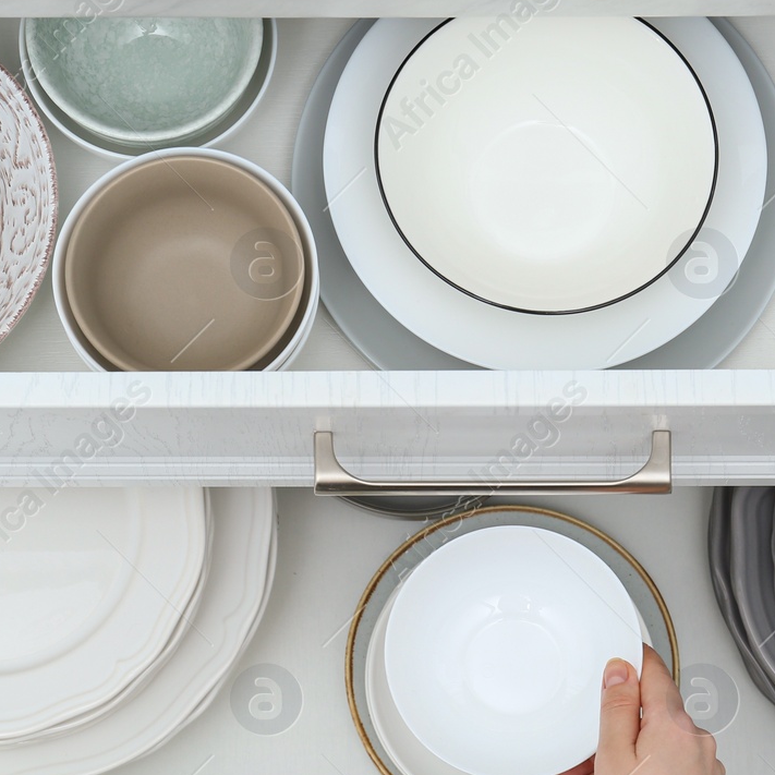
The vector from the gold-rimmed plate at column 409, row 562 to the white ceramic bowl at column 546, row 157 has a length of 9.0 inches.
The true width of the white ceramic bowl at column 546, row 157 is 6.7 inches.
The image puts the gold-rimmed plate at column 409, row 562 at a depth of 31.1 inches.
